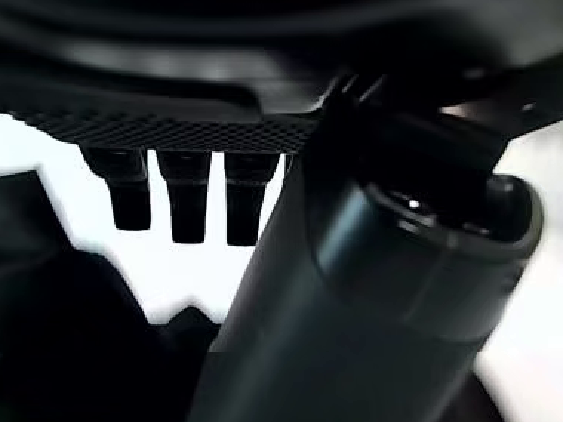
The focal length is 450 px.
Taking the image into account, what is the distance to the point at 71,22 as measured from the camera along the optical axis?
0.05 meters

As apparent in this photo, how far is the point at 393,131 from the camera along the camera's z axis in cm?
6.6

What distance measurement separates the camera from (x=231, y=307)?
0.08 meters

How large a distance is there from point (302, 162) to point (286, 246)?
13 millimetres

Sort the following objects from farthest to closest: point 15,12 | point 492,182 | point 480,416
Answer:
1. point 480,416
2. point 492,182
3. point 15,12

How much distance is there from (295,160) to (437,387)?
40 mm

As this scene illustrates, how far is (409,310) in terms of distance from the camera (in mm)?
61

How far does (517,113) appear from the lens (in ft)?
0.24

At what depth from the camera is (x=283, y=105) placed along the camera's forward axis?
0.07 m

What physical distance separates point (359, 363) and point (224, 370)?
1.00 inches

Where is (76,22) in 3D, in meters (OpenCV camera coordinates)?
(-0.024, -0.022, 0.052)

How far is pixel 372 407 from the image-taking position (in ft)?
0.23

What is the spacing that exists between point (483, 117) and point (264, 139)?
0.117ft

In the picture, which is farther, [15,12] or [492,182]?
[492,182]

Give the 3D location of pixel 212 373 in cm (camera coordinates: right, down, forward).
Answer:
(-1.3, 3.1, 8.2)

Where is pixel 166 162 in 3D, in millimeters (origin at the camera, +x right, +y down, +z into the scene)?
(-36, -15, 137)

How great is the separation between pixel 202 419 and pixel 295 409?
0.074 feet

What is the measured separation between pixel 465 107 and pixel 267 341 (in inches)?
1.79

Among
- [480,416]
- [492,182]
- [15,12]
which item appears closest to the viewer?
[15,12]

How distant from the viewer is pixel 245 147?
89 mm

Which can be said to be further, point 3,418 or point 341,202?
point 3,418

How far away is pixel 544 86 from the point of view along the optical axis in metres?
0.07
